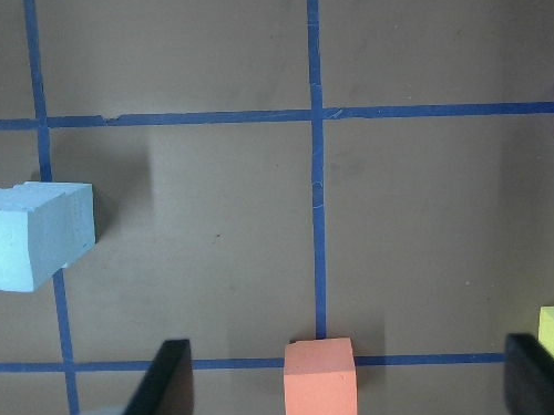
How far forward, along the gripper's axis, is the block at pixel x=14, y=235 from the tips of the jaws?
20.0 centimeters

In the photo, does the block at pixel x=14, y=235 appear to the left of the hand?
Yes

